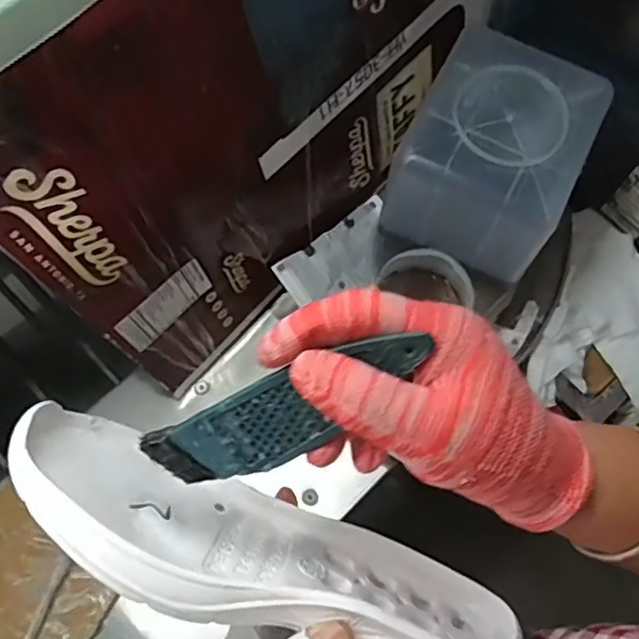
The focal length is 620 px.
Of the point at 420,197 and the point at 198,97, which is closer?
the point at 198,97

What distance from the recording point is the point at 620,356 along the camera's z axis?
57.1 cm

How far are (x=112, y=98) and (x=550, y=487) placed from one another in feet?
1.021

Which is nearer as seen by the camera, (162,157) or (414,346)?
(414,346)

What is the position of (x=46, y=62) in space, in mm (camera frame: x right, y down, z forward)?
(-139, -130, 335)

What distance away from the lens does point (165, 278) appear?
0.481 meters

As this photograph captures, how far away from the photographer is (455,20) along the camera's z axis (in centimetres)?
56.7

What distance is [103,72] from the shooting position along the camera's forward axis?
35.6 cm

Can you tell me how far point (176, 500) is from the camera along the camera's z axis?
300 mm

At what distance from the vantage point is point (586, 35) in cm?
50.1

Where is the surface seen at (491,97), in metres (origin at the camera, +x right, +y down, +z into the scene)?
(0.132, -0.168, 0.479)

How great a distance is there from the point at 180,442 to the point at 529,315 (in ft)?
1.335

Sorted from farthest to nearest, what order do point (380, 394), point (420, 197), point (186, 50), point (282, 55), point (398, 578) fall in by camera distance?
1. point (420, 197)
2. point (282, 55)
3. point (186, 50)
4. point (398, 578)
5. point (380, 394)

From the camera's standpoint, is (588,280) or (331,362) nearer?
(331,362)

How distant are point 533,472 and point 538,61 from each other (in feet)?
1.276

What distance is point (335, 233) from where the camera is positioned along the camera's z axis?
1.996 feet

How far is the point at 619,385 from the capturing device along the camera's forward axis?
562 mm

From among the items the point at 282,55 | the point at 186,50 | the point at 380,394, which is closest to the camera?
the point at 380,394

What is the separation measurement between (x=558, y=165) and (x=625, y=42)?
11.1 cm

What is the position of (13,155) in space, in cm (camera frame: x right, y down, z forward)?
(-16.4, -8.7, 35.1)

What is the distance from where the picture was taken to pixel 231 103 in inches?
16.82

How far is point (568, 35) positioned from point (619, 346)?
0.278m

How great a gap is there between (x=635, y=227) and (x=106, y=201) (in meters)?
0.477
